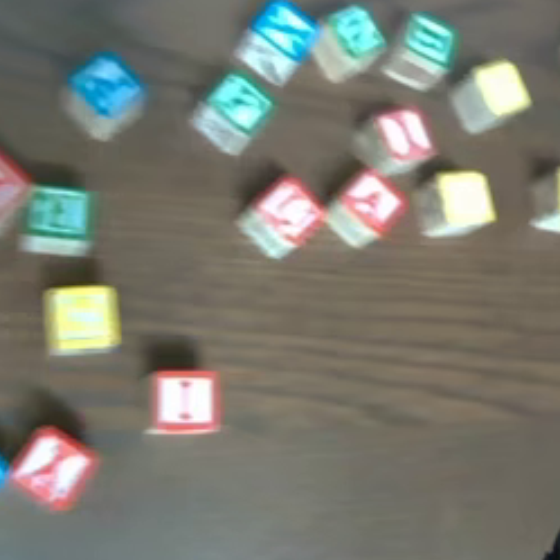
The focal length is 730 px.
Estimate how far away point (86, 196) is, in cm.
37.7
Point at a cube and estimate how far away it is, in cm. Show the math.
Location: (100, 93)
Opposite edges: (78, 123), (130, 70)
Size in pixels = sqrt((130 - 78)^2 + (123 - 70)^2) = 74 px
True size: about 4.1 cm
Distance from the camera = focal length * true size / size in pixels = 730 * 4.1 / 74 = 40.4 cm
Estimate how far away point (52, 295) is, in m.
0.36
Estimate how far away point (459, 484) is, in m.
0.43
